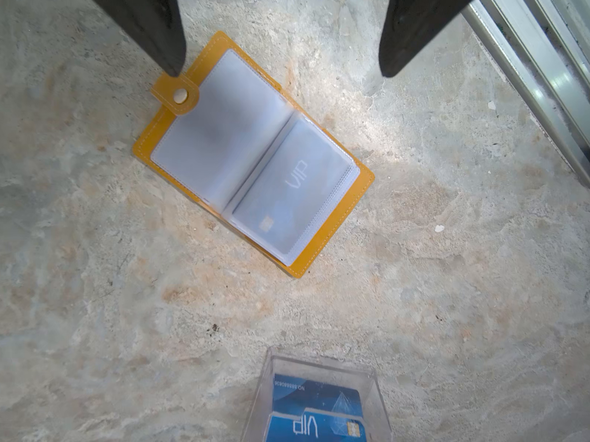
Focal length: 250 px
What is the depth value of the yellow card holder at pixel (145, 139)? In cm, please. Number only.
17.3
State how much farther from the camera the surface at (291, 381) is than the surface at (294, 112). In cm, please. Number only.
4.2
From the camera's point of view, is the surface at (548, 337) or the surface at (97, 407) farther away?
surface at (548, 337)
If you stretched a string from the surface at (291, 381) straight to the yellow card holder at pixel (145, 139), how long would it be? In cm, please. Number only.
22.1
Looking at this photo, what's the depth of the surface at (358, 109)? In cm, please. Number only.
20.2
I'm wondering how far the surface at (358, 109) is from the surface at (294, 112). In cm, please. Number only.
5.6
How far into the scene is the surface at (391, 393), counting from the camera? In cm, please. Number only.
26.2
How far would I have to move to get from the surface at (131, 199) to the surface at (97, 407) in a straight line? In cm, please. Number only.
16.9
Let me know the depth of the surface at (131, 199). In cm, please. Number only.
18.6
